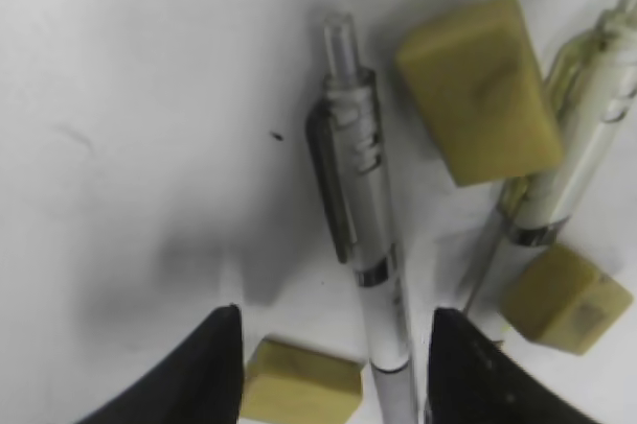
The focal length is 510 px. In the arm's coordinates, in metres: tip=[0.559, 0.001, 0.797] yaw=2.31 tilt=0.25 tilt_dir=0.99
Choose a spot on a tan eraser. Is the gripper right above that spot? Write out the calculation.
Tan eraser: pixel (300, 385)
Where the gripper would land: (329, 285)
Error right in the picture ≈ -0.009 m
Error up in the picture ≈ -0.029 m
Picture right, in the arm's axes = (cos(yaw), sin(yaw)) = (cos(2.31), sin(2.31)) = (-0.674, 0.739)
Picture up, in the arm's axes = (-sin(yaw), cos(yaw)) = (-0.739, -0.674)
Move = error right · picture right + error up · picture up = -0.009 · (-0.674, 0.739) + (-0.029) · (-0.739, -0.674) = (0.027, 0.013) m
Goal = tip + move = (0.559, 0.001) + (0.027, 0.013) = (0.586, 0.014) m
Length of the move = √(0.027² + 0.013²) = 0.030 m
Lined up (within 0.02 m)? 0.030 ≥ 0.02, so no
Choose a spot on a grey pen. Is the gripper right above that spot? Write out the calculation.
Grey pen: pixel (372, 258)
Where the gripper would land: (329, 285)
Error right in the picture ≈ 0.010 m
Error up in the picture ≈ 0.017 m
Picture right, in the arm's axes = (cos(yaw), sin(yaw)) = (cos(2.31), sin(2.31)) = (-0.674, 0.739)
Picture up, in the arm's axes = (-sin(yaw), cos(yaw)) = (-0.739, -0.674)
Move = error right · picture right + error up · picture up = 0.010 · (-0.674, 0.739) + 0.017 · (-0.739, -0.674) = (-0.019, -0.004) m
Goal = tip + move = (0.559, 0.001) + (-0.019, -0.004) = (0.540, -0.003) m
Length of the move = √((-0.019)² + (-0.004)²) = 0.019 m
Lined up (within 0.02 m)? 0.019 < 0.02, so yes
